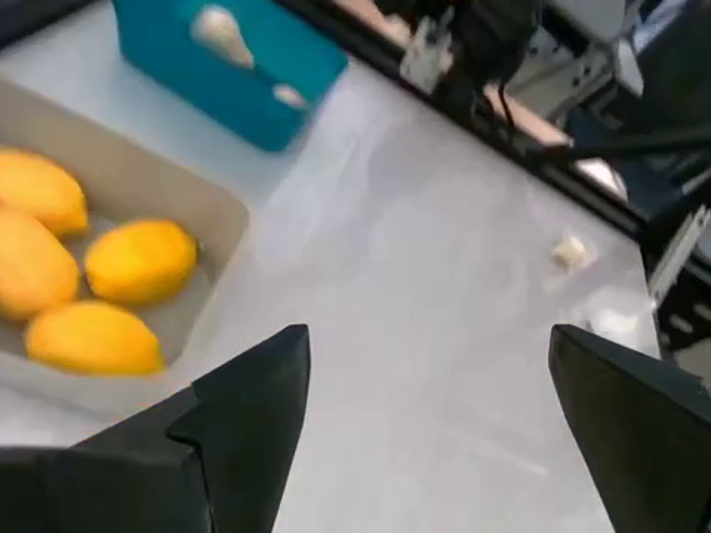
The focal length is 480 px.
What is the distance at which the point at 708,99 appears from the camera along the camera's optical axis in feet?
5.236

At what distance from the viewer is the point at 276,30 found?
0.496 meters

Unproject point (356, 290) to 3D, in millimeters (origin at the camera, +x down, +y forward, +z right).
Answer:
(21, 421, 1)

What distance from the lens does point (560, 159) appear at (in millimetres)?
657

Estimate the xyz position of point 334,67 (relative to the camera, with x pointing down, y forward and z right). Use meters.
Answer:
(-0.205, 0.498, -0.021)

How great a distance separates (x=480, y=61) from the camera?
58.1 centimetres

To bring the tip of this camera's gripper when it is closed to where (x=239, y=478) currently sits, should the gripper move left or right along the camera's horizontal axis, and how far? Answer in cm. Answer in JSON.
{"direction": "left", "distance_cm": 3.4}

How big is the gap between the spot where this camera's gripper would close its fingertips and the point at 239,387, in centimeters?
4.9

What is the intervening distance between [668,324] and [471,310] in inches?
19.95

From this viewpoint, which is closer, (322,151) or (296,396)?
(296,396)

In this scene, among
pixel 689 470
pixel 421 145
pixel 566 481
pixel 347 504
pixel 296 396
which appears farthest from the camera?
pixel 421 145

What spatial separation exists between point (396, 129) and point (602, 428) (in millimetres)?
538

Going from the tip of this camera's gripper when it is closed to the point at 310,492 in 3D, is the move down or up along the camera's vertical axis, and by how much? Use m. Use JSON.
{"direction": "down", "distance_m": 0.128}

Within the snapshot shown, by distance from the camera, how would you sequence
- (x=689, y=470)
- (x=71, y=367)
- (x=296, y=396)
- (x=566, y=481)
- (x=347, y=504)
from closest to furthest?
(x=689, y=470) < (x=296, y=396) < (x=71, y=367) < (x=347, y=504) < (x=566, y=481)

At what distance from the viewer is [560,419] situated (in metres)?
0.443

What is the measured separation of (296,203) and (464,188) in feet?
0.760

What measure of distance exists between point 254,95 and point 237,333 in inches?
8.16

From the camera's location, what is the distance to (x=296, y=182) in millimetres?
461

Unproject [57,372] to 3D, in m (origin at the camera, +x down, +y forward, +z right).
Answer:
(0.050, 0.236, -0.141)

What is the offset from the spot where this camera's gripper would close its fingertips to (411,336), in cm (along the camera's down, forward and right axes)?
(4.2, 31.2, 3.2)

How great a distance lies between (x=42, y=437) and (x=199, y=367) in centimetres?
9.1

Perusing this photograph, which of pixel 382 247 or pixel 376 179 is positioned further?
pixel 376 179

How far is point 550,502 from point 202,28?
1.744 ft

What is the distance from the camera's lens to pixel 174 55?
1.380ft

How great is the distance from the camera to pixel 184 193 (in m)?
0.319

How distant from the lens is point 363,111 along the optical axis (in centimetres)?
57.4

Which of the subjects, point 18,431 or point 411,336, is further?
point 411,336
